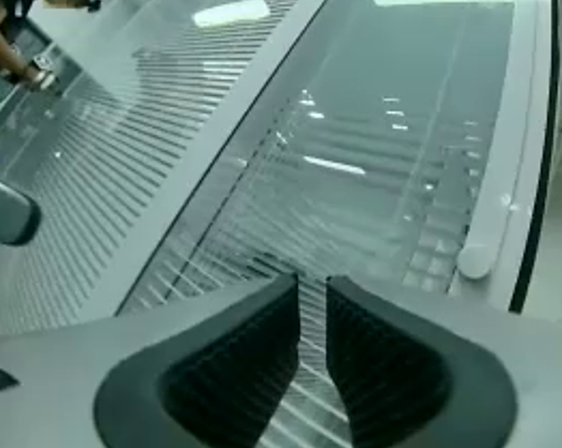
In this image, the depth of the spot at pixel (275, 185) is roughly 476 mm.
Looking through the camera, the spot at pixel (234, 153) is about 527 mm away.
The camera depth at the spot at pixel (352, 133) is 439 mm.
The depth of the spot at pixel (151, 269) is 509 mm.
Comparing how far the spot at pixel (361, 189) and the spot at pixel (410, 277) are from the camera, the farther is the spot at pixel (361, 189).
